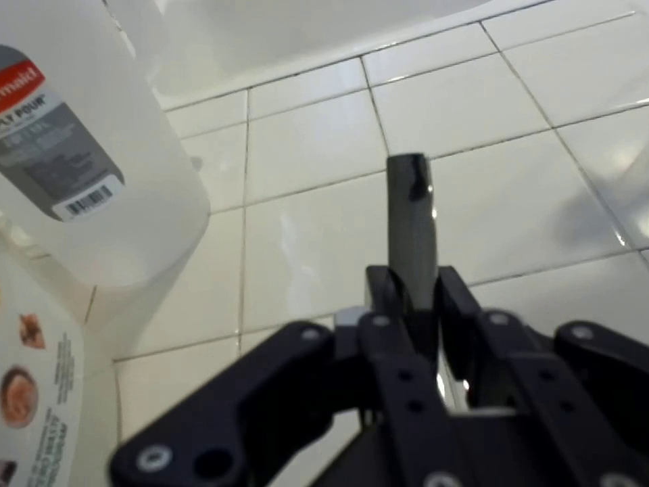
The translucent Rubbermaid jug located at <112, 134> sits 11 inches from the camera.
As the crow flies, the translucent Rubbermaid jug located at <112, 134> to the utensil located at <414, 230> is 8 inches.
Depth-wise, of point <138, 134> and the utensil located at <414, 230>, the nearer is the utensil located at <414, 230>.
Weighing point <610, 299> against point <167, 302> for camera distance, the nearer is point <610, 299>.
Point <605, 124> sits 13 inches from the camera.
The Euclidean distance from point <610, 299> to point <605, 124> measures 5 inches.
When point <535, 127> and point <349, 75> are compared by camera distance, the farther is point <349, 75>.
